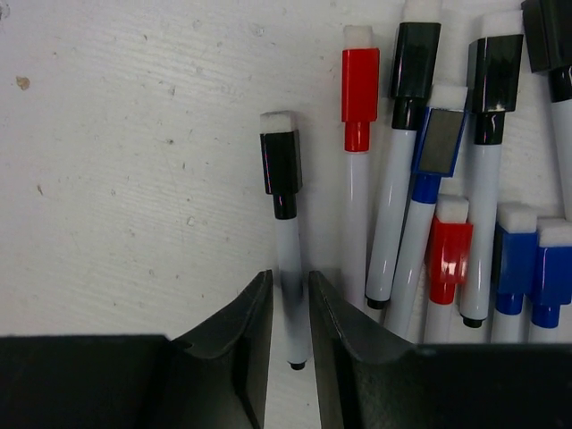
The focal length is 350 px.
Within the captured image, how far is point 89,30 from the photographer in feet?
0.457

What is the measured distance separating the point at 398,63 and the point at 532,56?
0.141 feet

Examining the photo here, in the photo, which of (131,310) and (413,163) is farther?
(131,310)

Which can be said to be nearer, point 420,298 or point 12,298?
point 420,298

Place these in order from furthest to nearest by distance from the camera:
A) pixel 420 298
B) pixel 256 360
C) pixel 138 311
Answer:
pixel 138 311 → pixel 420 298 → pixel 256 360

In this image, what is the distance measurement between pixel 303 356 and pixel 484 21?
14.5cm

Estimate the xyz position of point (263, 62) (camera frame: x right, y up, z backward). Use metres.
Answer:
(-0.011, 0.059, -0.131)

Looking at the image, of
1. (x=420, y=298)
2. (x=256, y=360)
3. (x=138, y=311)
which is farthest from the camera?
(x=138, y=311)

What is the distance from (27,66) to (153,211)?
80 mm

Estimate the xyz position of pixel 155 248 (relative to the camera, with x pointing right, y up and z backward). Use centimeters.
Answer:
(-6.4, -1.3, -16.2)

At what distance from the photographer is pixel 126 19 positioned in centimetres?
13.5

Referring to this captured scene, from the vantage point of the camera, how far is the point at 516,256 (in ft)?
0.403

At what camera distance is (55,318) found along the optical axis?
0.186 metres

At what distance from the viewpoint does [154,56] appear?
138 millimetres

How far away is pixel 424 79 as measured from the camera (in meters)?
0.113

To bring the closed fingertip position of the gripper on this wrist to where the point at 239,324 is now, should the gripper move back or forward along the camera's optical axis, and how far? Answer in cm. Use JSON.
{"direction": "back", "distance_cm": 6.1}

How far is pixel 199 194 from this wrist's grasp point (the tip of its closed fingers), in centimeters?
4.8

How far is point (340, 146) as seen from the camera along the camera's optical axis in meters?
0.135

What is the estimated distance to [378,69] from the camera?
0.376ft

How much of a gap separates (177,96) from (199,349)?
0.351 ft

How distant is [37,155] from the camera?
160mm

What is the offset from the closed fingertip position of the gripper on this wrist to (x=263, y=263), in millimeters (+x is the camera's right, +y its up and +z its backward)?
(-12, -1, -5)

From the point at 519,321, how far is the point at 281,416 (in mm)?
120

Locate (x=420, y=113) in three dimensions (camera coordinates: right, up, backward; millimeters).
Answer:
(43, 36, -119)

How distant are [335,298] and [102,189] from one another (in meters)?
0.118

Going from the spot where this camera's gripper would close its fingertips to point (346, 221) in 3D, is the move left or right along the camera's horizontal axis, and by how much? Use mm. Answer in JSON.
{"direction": "right", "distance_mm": 23}

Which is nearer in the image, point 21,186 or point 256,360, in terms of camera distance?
point 256,360
